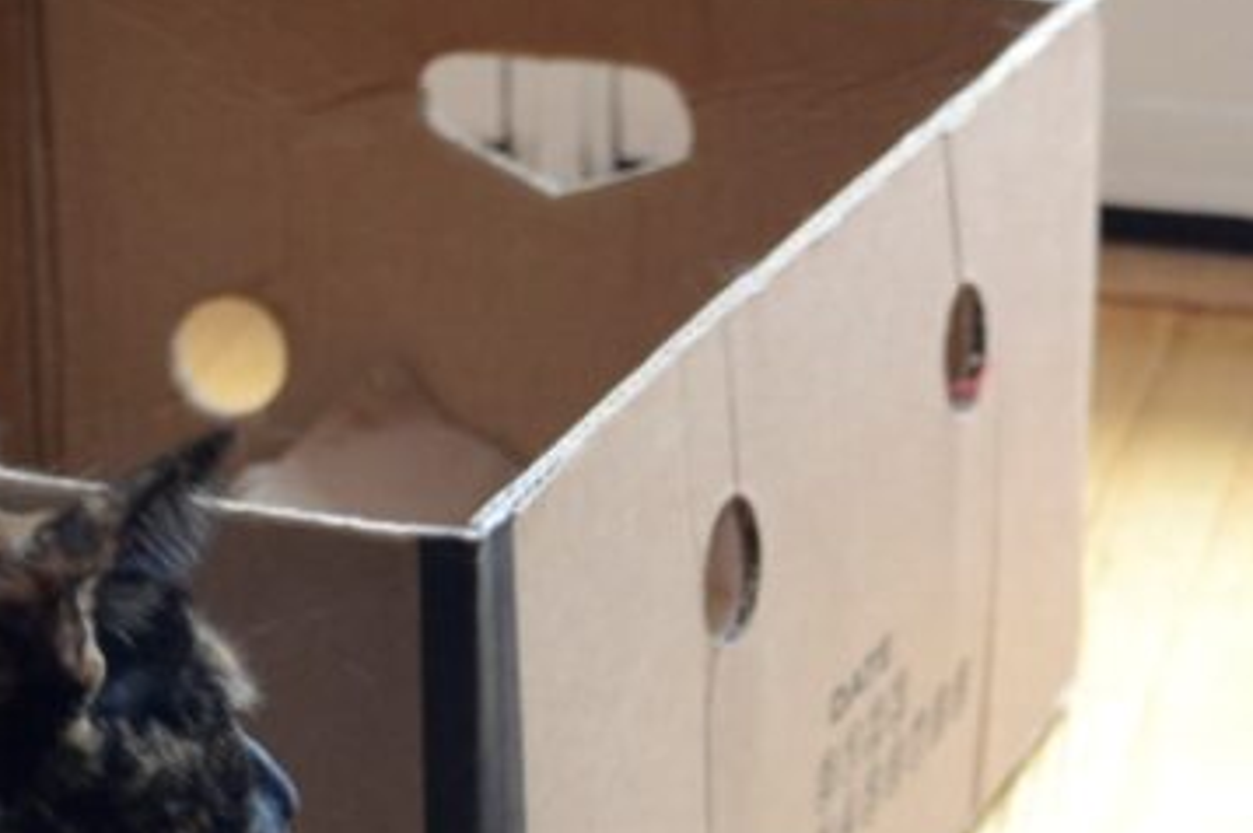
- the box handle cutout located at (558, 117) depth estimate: 200.1 centimeters.
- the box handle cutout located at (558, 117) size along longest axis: 9.2 centimeters.
